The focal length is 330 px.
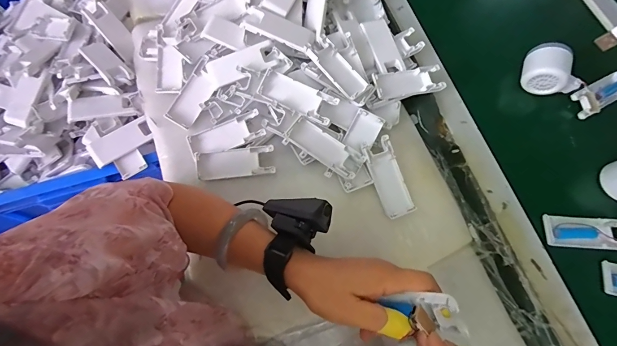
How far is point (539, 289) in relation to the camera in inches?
16.26

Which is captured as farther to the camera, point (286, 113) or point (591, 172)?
point (591, 172)

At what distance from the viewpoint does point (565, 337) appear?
1.291ft

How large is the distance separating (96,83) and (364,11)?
0.44 meters

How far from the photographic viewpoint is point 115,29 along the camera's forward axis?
527mm

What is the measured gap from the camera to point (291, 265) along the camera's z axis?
312 mm

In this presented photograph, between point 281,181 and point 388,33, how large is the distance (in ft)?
0.92

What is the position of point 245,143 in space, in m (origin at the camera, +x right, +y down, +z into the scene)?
(-0.088, -0.041, 0.451)

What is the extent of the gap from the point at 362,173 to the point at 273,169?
0.12 m

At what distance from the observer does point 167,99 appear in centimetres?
47.5

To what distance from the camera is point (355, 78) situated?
1.496ft

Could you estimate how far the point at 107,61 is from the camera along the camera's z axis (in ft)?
1.67

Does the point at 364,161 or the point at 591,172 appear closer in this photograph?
the point at 364,161

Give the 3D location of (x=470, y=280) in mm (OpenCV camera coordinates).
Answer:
(198, 132, 408)

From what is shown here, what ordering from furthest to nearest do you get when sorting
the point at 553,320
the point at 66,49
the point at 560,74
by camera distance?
the point at 66,49
the point at 560,74
the point at 553,320

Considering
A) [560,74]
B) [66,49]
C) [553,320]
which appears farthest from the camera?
[66,49]

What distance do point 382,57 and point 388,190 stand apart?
8.14 inches

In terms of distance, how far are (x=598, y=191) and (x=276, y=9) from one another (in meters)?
0.53

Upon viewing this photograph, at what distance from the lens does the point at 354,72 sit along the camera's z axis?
46.0 centimetres

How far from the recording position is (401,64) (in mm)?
491

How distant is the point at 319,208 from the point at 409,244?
0.16m

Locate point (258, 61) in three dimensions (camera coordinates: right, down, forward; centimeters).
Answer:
(-6.9, -15.4, 45.3)
